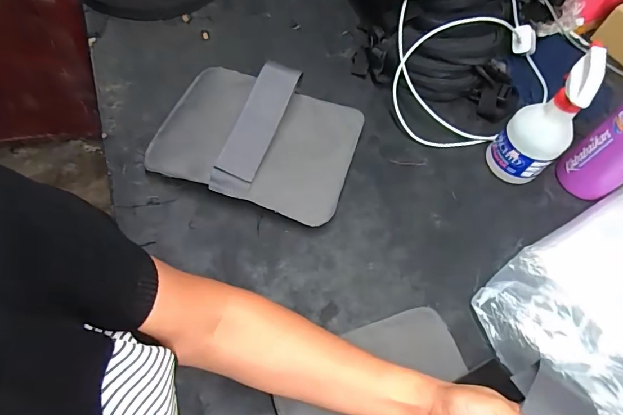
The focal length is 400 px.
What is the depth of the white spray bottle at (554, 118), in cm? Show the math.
Edge pixels: (606, 52), (489, 169)
Physical span: about 21.8 cm
Span in the image = sqrt((606 - 489)^2 + (169 - 52)^2) = 165 px
Depth = focal length * physical span / span in the image = 400 * 21.8 / 165 = 52.8 cm
